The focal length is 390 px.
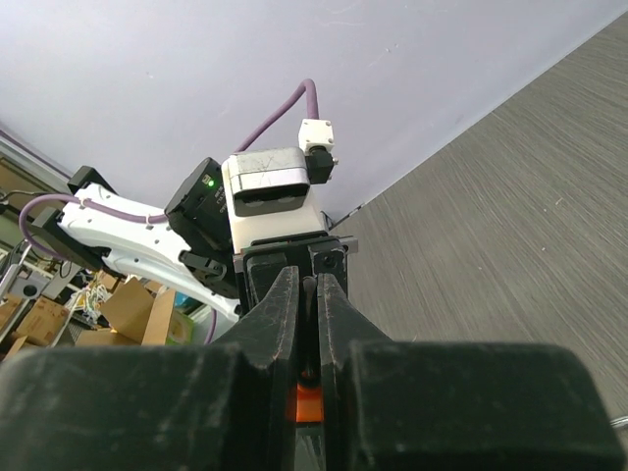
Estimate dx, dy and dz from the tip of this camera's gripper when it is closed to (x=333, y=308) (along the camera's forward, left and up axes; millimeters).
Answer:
(-48, -7, -1)

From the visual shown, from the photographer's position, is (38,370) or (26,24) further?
(26,24)

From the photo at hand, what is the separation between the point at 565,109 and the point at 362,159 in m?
0.335

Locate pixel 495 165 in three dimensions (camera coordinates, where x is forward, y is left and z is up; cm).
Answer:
(55.2, -26.0, 10.1)

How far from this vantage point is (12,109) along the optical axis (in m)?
0.642

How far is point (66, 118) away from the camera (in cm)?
65.7

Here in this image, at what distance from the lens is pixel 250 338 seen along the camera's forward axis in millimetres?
82

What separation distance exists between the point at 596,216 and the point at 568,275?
0.245 feet

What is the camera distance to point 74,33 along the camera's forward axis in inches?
22.75

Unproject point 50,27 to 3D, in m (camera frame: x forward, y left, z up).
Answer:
(0.571, 0.398, 0.311)

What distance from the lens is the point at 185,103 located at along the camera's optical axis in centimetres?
65.3

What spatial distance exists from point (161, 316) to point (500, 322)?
25.83 inches

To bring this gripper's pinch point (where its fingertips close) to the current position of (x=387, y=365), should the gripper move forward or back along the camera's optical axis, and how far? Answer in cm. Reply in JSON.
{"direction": "back", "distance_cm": 11.4}

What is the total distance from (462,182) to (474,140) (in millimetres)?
87

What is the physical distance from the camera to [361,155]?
0.736 m

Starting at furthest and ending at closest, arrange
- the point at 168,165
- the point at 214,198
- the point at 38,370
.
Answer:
the point at 168,165 > the point at 214,198 > the point at 38,370

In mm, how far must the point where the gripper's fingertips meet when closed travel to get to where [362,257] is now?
497

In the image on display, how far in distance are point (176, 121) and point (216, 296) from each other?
0.355 metres

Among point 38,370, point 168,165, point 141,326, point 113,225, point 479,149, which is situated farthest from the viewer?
point 141,326

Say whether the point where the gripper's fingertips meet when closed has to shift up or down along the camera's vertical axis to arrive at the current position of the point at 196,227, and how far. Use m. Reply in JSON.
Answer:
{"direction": "up", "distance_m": 0.024}

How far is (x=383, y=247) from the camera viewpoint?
61.7 cm

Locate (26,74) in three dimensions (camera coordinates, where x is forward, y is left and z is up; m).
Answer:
(0.609, 0.463, 0.258)

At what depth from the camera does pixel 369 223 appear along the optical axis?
2.236 ft

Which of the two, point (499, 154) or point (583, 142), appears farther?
point (499, 154)

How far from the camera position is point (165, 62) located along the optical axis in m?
0.610

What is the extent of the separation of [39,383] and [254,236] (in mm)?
213
